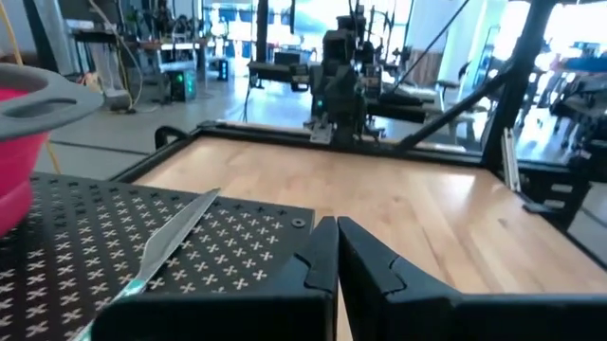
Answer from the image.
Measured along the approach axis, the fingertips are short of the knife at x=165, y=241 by 0.05 metres.
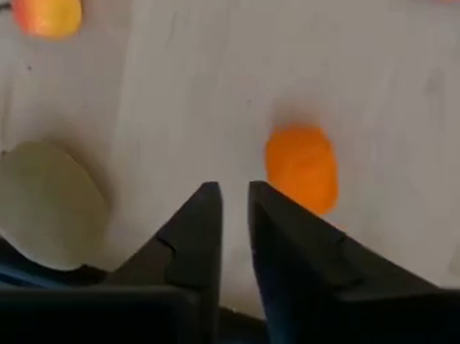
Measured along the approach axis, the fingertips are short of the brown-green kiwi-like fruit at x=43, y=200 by 0.09 metres.
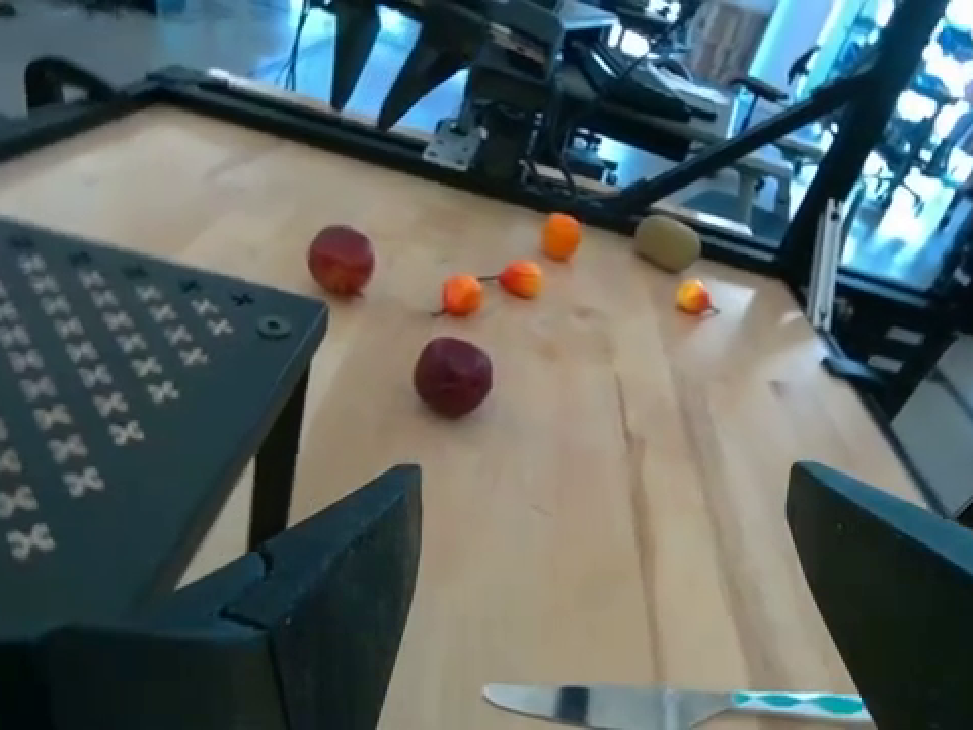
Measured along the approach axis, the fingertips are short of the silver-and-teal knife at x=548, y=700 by 0.11 metres.
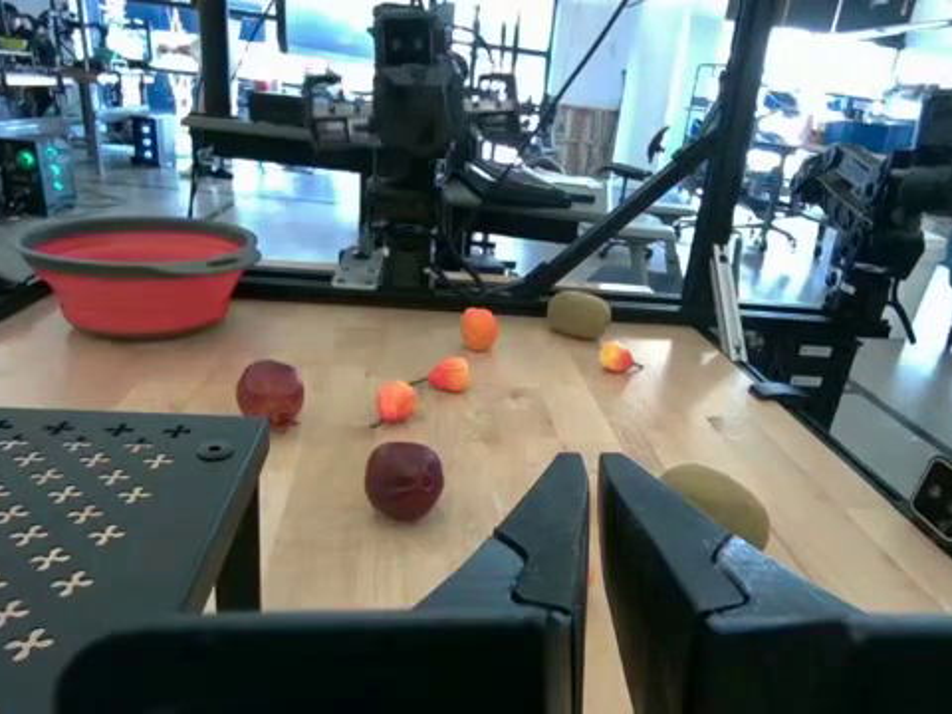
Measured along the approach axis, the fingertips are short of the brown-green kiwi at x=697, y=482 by 0.23 metres.
